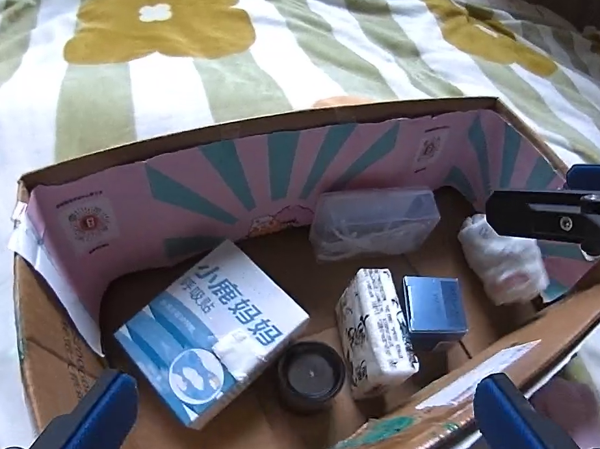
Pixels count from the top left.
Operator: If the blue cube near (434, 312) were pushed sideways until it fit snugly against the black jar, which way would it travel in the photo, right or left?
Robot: left
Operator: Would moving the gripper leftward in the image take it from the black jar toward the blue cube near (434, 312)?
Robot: no
